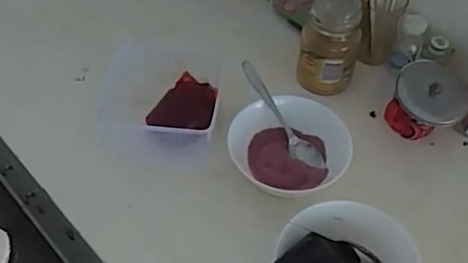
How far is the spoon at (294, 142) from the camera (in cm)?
65.3
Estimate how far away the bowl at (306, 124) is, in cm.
63.7
